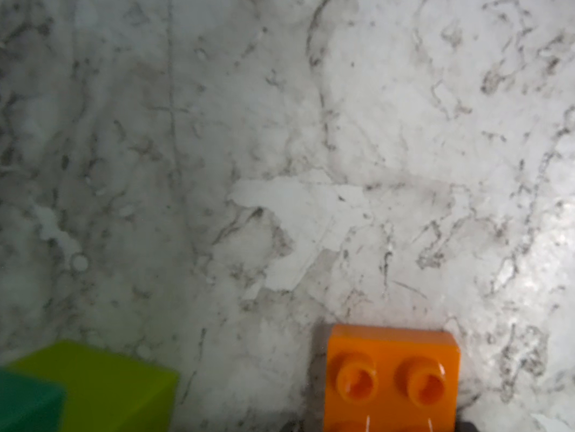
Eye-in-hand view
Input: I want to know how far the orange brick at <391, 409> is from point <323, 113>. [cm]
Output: 6.2
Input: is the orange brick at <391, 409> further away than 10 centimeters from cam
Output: no
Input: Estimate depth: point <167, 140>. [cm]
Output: 8.9
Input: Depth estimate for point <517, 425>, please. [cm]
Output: 7.5
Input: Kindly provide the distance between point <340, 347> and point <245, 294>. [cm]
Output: 2.5
